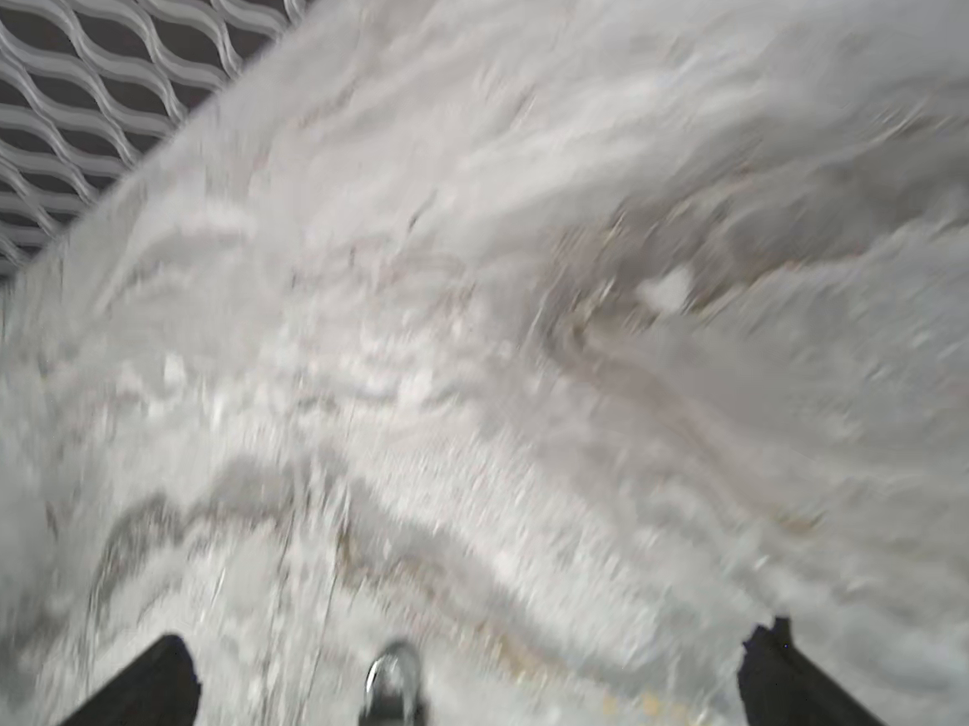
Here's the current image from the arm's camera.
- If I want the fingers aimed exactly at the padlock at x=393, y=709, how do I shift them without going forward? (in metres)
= left: 0.032, then down: 0.161
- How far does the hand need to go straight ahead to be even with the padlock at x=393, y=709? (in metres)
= 0.094
